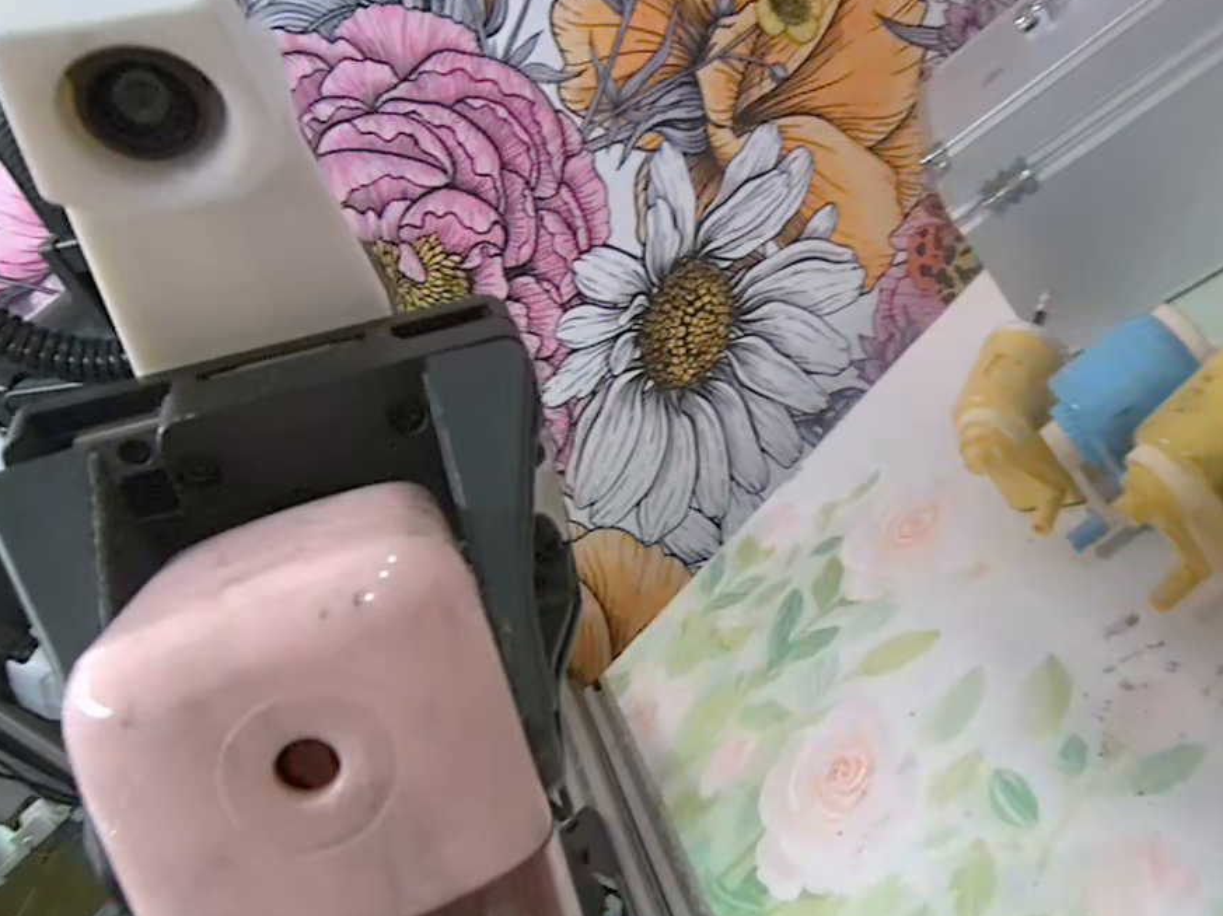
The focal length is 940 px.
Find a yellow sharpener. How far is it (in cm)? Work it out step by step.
Position in the image: (1204, 440)
Endpoints: (1199, 583), (1222, 347)
Size in pixels = √((1222 - 1199)² + (583 - 347)²) = 237 px
Real size ≈ 9.5 cm
Depth = focal length · real size / size in pixels = 940 · 9.5 / 237 = 37.7 cm
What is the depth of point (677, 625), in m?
0.73
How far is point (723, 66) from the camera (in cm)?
74.6
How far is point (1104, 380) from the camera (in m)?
0.44
